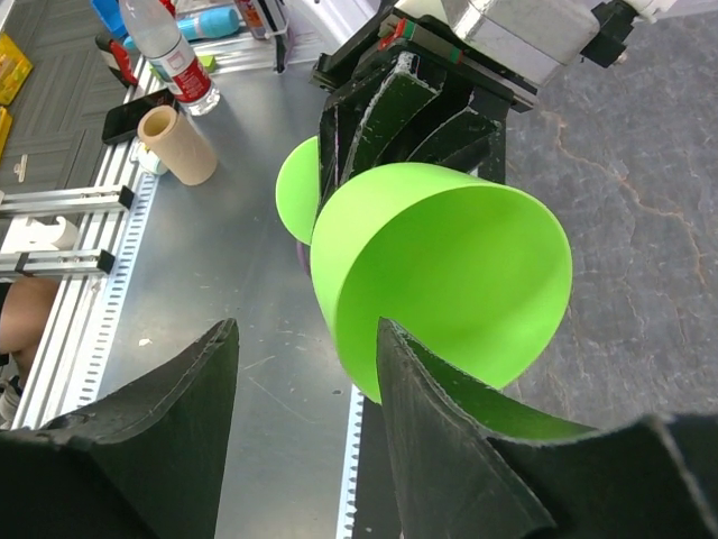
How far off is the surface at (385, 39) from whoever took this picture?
Roughly 8.1 in from the viewpoint.

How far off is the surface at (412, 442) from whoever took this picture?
Roughly 3.8 in from the viewpoint.

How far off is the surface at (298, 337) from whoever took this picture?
Roughly 22.3 in from the viewpoint.

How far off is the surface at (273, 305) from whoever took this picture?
Roughly 23.2 in from the viewpoint.

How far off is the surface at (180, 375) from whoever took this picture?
Roughly 3.7 in from the viewpoint.

